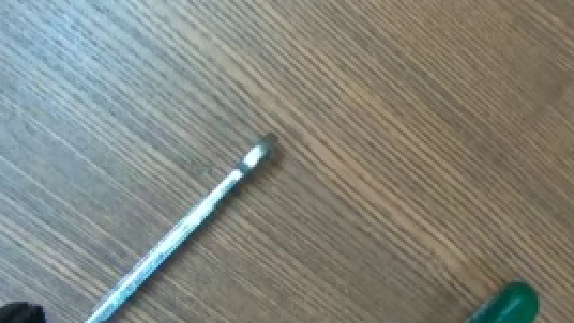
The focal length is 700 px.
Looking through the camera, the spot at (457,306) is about 26.8 cm away.
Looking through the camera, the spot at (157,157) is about 26.3 cm away.
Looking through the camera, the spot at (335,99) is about 27.0 cm away.
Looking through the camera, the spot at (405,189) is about 27.0 cm away.
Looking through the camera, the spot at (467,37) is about 27.7 cm away.
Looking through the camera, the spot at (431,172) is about 27.1 cm away.
